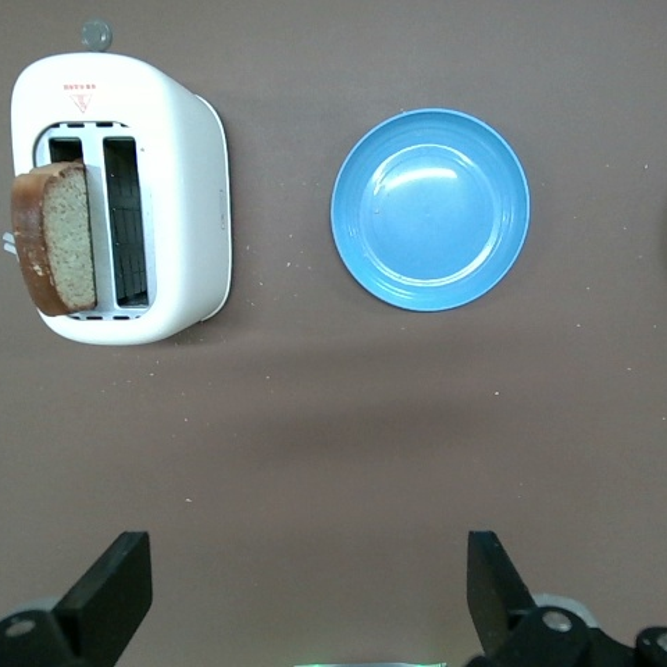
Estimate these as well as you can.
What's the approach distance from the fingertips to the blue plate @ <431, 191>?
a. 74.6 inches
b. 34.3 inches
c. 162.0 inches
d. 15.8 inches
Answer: d. 15.8 inches
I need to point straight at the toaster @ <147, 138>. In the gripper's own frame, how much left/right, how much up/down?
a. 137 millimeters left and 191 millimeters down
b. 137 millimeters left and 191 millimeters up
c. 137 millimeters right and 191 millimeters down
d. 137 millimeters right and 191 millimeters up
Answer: b. 137 millimeters left and 191 millimeters up
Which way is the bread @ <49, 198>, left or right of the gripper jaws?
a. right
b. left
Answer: b. left
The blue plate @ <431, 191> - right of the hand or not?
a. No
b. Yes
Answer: b. Yes
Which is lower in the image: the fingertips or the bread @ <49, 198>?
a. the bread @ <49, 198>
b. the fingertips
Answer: b. the fingertips
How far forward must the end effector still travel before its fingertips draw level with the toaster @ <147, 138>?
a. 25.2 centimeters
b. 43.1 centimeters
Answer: a. 25.2 centimeters
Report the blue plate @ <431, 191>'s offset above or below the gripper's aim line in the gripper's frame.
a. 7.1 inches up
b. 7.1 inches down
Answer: a. 7.1 inches up
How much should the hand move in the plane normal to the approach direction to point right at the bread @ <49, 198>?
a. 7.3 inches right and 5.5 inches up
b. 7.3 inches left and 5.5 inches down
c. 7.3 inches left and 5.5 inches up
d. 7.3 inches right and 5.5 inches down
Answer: c. 7.3 inches left and 5.5 inches up
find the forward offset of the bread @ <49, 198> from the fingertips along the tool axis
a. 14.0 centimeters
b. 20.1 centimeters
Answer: b. 20.1 centimeters
